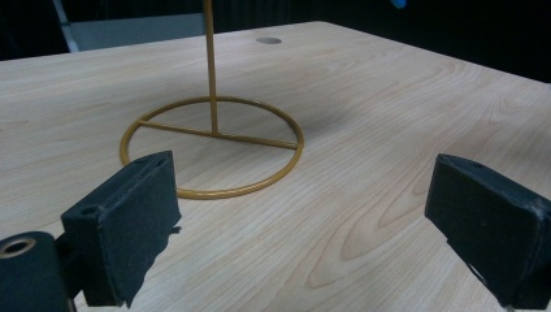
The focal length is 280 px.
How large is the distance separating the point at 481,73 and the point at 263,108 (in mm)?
405

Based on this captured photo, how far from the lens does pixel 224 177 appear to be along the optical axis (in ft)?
0.71

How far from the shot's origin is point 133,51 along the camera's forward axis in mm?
445

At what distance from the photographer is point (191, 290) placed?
14.5cm

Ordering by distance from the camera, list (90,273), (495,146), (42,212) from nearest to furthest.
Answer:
1. (90,273)
2. (42,212)
3. (495,146)

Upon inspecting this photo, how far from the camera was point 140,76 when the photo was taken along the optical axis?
0.37 meters

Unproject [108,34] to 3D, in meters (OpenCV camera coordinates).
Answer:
(-0.889, -0.649, 1.487)

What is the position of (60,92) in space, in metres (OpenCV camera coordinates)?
(-0.241, -0.071, 0.314)

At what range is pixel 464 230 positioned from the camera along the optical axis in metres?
0.08

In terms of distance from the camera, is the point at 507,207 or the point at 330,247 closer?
the point at 507,207

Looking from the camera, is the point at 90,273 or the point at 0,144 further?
the point at 0,144

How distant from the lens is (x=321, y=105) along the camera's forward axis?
0.33m

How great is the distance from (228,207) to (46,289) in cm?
14.6

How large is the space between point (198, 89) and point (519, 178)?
0.34 meters

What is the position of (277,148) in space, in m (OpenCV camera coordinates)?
(0.002, -0.007, 0.252)

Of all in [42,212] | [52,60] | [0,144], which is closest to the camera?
[42,212]

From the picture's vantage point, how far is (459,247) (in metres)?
0.08

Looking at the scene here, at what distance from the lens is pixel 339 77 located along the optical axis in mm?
411

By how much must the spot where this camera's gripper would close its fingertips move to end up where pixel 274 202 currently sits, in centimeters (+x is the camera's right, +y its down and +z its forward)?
(-1.0, 2.5, 8.6)

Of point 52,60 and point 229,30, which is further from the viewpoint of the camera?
point 229,30

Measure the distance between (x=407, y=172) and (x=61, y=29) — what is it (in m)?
1.71

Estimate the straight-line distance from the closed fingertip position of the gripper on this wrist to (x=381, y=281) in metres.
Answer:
0.09

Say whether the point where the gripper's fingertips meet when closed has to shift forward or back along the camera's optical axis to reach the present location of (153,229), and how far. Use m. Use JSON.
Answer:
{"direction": "back", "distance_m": 0.036}

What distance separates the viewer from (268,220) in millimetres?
186

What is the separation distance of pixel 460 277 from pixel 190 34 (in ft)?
6.29

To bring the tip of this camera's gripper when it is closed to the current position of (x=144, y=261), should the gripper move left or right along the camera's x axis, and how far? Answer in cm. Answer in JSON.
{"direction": "left", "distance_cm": 4.4}

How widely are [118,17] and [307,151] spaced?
6.496ft
